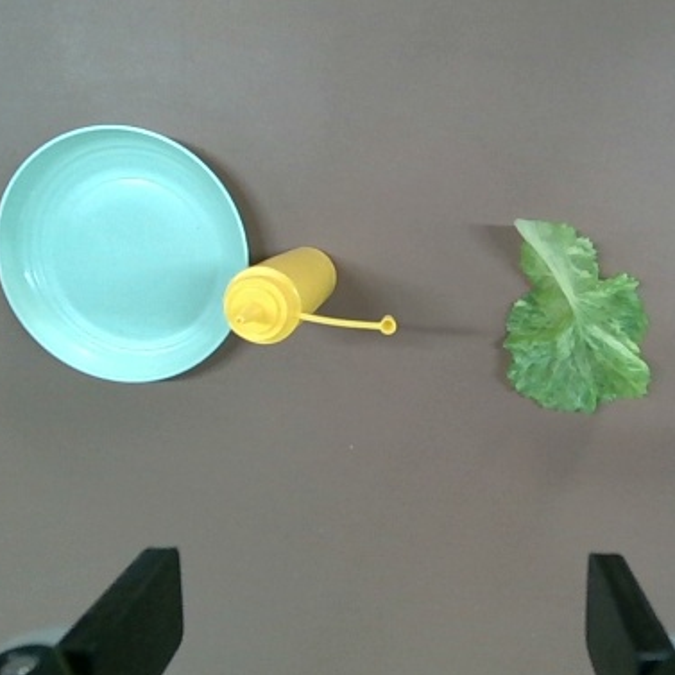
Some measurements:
### Looking at the image, is the leaf situated on the gripper's left or right?
Relative to my fingers, the leaf is on my right.

### Robot self-check: advance 74 centimeters in gripper direction; still short of the leaf? Answer yes or no.
No.

